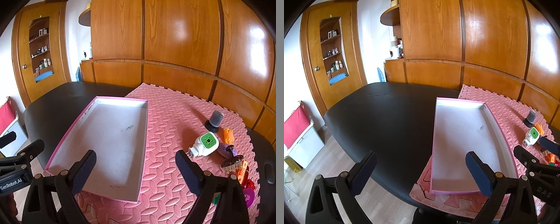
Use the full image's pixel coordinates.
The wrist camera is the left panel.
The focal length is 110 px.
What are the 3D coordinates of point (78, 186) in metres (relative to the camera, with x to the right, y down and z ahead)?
(-0.047, 0.055, 0.066)

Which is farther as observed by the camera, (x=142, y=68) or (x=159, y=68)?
(x=142, y=68)

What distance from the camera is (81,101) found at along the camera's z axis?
479 mm

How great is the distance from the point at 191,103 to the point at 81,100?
0.520 m

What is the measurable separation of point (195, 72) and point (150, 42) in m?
0.261

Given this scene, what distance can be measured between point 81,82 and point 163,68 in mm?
653

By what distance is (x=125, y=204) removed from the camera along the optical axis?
13.9cm

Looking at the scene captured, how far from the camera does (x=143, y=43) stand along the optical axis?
16.92 inches

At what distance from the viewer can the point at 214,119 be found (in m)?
0.265

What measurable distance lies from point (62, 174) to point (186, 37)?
0.564m

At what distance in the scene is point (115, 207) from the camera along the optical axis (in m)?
0.133

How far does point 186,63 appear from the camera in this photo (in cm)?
40.2

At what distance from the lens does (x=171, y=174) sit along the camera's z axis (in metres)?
0.187

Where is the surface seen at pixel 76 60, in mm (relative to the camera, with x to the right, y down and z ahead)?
(-954, -972, 1312)

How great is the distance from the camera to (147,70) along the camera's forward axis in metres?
0.511

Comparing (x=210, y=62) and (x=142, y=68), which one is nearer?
(x=210, y=62)

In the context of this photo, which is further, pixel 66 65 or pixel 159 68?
pixel 66 65
